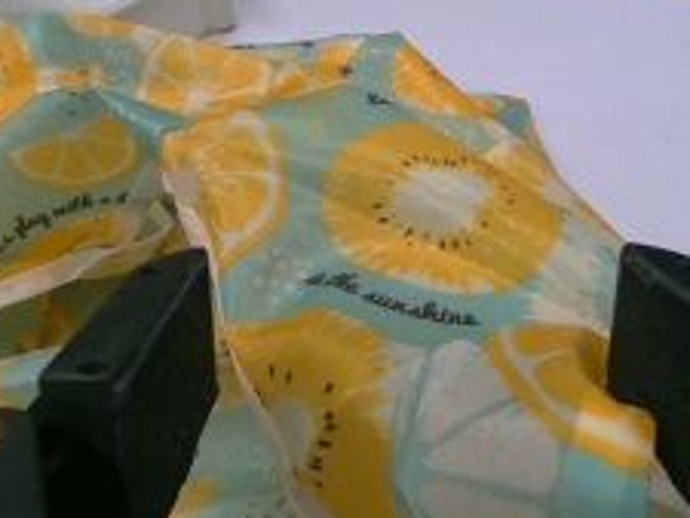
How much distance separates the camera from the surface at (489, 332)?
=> Approx. 8.8cm
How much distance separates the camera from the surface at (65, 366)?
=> Approx. 6.7cm
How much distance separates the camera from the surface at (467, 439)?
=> Approx. 7.4cm
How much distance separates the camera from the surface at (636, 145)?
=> Approx. 25.4cm
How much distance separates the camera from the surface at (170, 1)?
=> Approx. 34.0cm
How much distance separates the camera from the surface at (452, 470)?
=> Approx. 7.3cm
